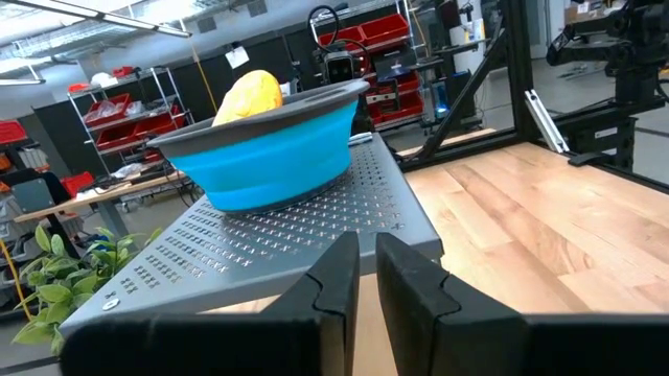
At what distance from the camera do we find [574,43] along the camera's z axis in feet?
2.772

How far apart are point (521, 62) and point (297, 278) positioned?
705 mm

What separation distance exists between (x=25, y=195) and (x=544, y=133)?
2.921 m

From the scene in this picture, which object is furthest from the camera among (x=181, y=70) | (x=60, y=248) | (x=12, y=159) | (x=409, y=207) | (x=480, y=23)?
(x=181, y=70)

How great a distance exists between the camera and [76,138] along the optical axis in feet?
16.099

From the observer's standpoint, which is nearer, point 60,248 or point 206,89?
point 60,248

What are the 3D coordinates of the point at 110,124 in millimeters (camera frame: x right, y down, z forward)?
(-3258, -952, 4809)

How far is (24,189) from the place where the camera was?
2.203 meters

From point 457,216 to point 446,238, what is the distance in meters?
0.064

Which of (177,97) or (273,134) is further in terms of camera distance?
(177,97)

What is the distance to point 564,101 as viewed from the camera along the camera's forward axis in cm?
390.9

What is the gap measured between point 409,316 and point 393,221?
136 millimetres

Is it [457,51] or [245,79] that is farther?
[457,51]

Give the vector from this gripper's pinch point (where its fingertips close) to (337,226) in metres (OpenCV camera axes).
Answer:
(-0.010, 0.004, 0.117)

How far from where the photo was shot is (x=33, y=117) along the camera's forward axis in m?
4.785

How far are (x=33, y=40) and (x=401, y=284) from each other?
20.935ft

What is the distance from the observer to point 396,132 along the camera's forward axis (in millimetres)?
4908

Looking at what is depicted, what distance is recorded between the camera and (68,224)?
271.1 cm

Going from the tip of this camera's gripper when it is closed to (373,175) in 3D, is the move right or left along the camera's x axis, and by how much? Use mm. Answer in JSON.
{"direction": "right", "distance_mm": 22}

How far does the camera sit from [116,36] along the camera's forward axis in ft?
15.239

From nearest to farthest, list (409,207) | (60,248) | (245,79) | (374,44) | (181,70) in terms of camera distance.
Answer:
(409,207) < (245,79) < (60,248) < (374,44) < (181,70)

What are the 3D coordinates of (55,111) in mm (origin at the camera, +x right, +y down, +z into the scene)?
(-4028, -1144, 4789)

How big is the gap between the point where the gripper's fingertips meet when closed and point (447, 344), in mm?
56

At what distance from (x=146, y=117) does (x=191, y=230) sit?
5.341m

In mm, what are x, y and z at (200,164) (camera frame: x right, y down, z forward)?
(-102, -20, 250)

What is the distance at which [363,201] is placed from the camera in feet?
0.827

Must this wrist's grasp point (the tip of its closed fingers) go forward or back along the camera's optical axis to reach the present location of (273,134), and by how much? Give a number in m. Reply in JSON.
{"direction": "forward", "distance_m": 0.123}
